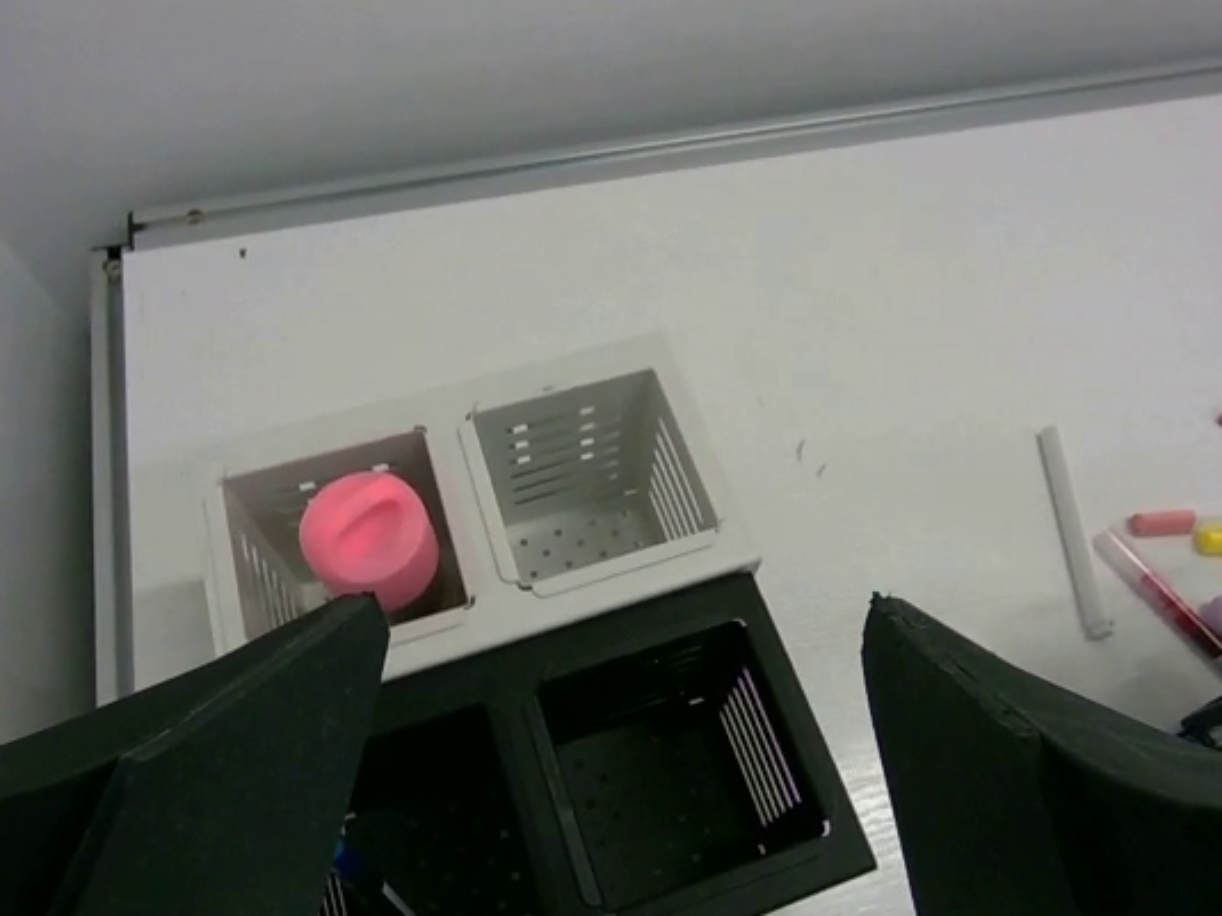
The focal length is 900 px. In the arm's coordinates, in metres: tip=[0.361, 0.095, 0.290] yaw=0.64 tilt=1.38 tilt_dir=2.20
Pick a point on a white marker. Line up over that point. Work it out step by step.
White marker: at (1049, 444)
Where the gripper would land: (626, 856)
Error right in the picture ≈ 0.239 m
Error up in the picture ≈ 0.220 m
Picture right, in the arm's axes = (cos(yaw), sin(yaw)) = (cos(0.64), sin(0.64)) = (0.802, 0.597)
Picture up, in the arm's axes = (-sin(yaw), cos(yaw)) = (-0.597, 0.802)
Move = error right × picture right + error up × picture up = 0.239 × (0.802, 0.597) + 0.220 × (-0.597, 0.802) = (0.060, 0.319) m
Goal = tip + move = (0.361, 0.095) + (0.060, 0.319) = (0.421, 0.414) m
Distance to move = √(0.060² + 0.319²) = 0.325 m
Lined up before moving (within 0.02 m)? 0.325 ≥ 0.02, so no
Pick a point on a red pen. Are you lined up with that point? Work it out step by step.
Red pen: at (1120, 558)
Where the gripper would land: (626, 856)
Error right in the picture ≈ 0.263 m
Error up in the picture ≈ 0.151 m
Picture right, in the arm's axes = (cos(yaw), sin(yaw)) = (cos(0.64), sin(0.64)) = (0.802, 0.597)
Picture up, in the arm's axes = (-sin(yaw), cos(yaw)) = (-0.597, 0.802)
Move = error right × picture right + error up × picture up = 0.263 × (0.802, 0.597) + 0.151 × (-0.597, 0.802) = (0.121, 0.278) m
Goal = tip + move = (0.361, 0.095) + (0.121, 0.278) = (0.482, 0.373) m
Distance to move = √(0.121² + 0.278²) = 0.303 m
Lined up (within 0.02 m)? 0.303 ≥ 0.02, so no
